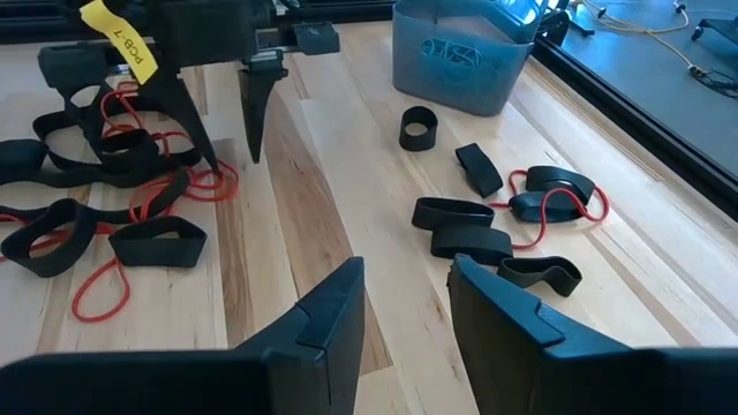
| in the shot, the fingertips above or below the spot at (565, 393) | Above. |
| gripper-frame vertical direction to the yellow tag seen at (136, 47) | Up. |
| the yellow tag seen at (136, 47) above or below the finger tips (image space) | Above. |
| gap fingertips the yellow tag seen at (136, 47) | 0.216 m. |
